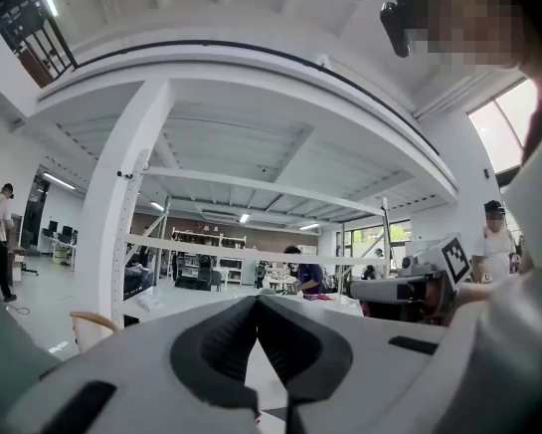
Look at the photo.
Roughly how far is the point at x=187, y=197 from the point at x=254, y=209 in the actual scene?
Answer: Just about 0.7 metres.
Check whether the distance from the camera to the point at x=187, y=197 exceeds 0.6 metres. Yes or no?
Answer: Yes.
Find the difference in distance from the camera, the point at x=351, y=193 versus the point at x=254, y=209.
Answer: That's about 1.9 metres.
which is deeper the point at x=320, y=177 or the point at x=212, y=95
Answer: the point at x=320, y=177
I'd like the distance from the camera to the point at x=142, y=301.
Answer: It's roughly 0.6 metres from the lens.
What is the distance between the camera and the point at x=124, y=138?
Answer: Close to 0.6 metres.
